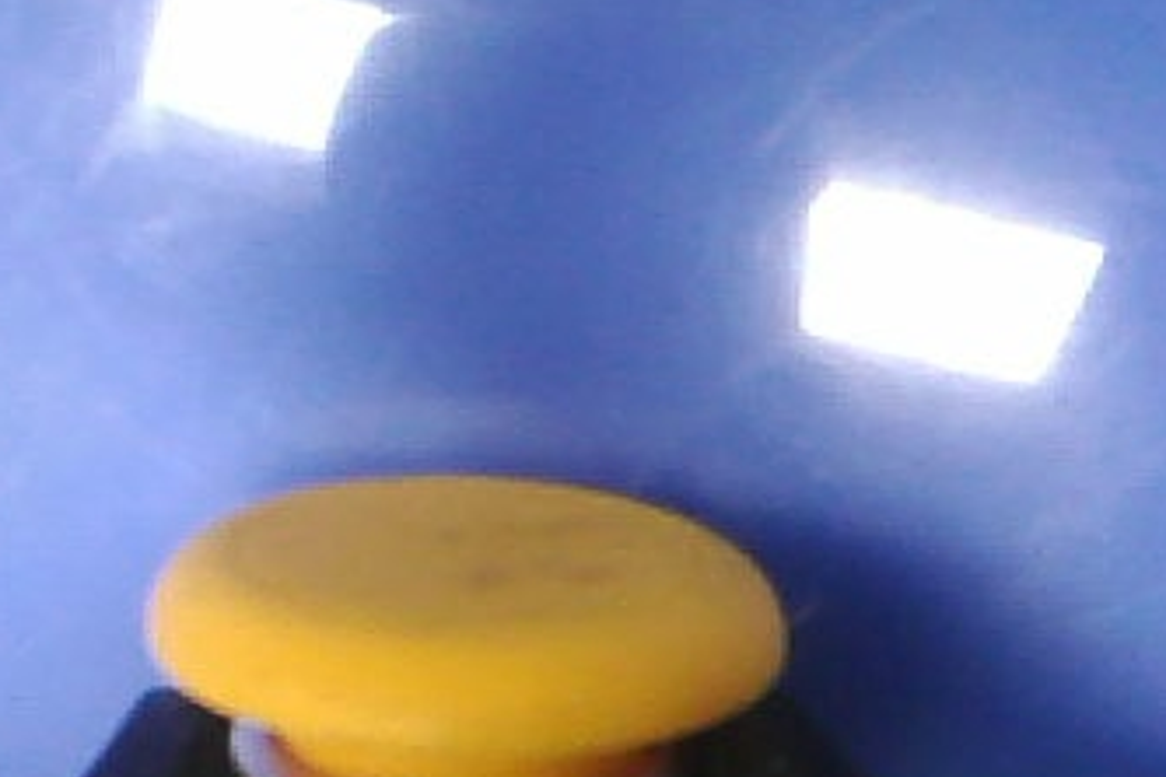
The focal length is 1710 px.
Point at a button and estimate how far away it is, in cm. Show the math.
Location: (467, 638)
Endpoints: (159, 661), (786, 661)
Apparent size = 786 - 159 = 627 px
Physical size ≈ 3.9 cm
Distance from the camera = focal length × physical size / apparent size = 1710 × 3.9 / 627 = 10.6 cm
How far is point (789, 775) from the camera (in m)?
0.103
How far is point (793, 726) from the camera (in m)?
0.111
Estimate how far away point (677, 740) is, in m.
0.108
